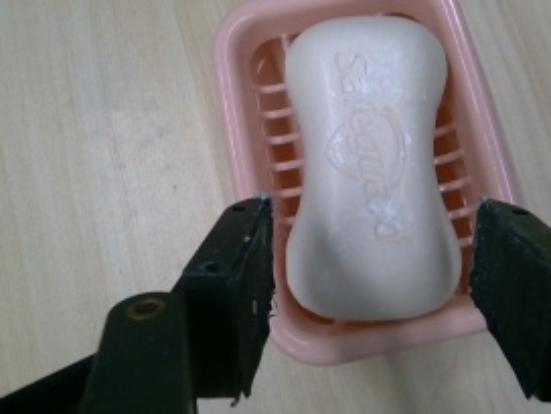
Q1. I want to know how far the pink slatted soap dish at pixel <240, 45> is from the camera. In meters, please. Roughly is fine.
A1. 0.15 m.

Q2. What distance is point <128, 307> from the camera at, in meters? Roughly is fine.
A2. 0.07 m or so.

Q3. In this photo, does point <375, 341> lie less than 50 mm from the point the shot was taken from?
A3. No

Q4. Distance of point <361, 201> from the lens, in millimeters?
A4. Close to 117 mm.

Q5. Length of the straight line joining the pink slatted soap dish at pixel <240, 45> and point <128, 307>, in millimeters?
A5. 104 mm or so.

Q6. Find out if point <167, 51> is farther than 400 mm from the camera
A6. No

